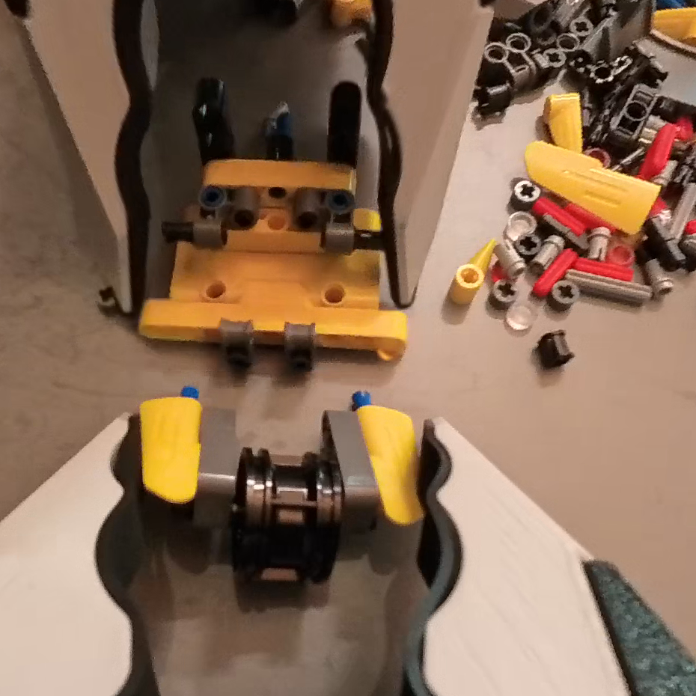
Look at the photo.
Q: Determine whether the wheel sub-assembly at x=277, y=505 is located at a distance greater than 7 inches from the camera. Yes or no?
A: No.
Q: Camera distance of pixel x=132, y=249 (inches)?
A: Looks like 6.1 inches.
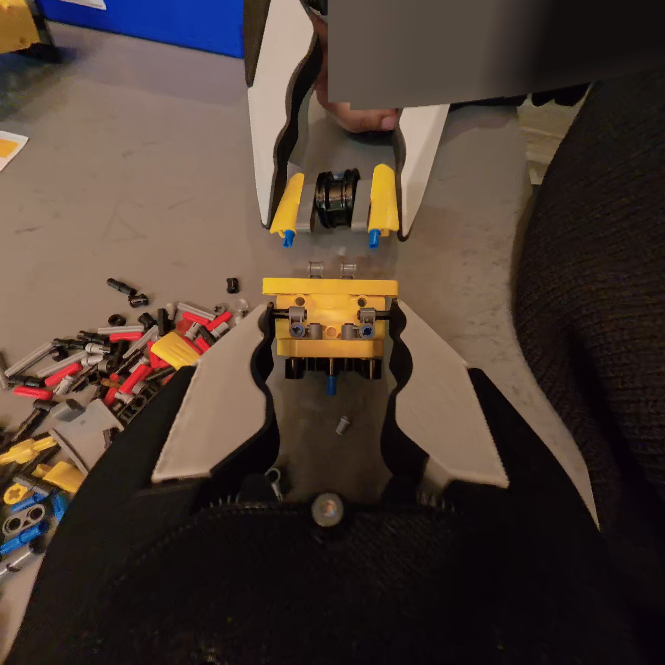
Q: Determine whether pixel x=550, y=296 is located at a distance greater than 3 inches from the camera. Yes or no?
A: Yes.
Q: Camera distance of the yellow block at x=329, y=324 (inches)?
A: Looks like 5.5 inches.
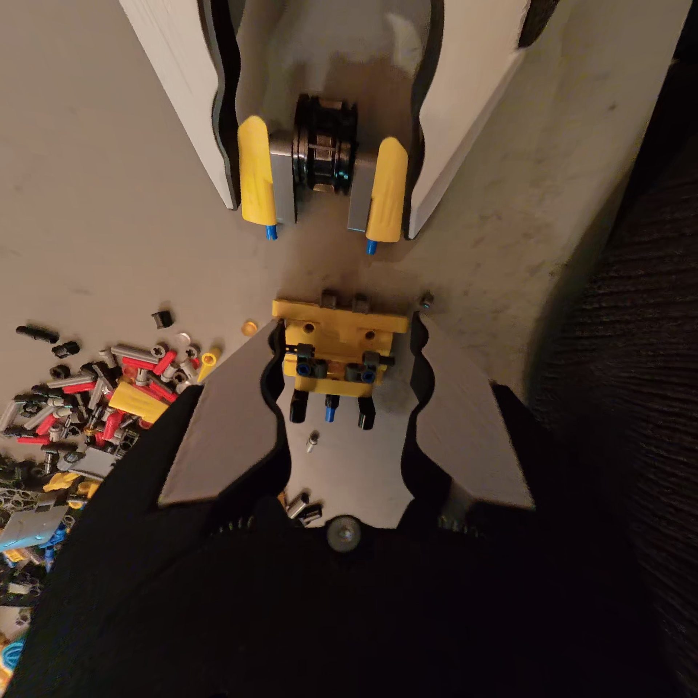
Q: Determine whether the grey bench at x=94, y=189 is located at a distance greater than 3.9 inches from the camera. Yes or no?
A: Yes.
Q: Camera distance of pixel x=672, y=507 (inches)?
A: Looks like 4.1 inches.
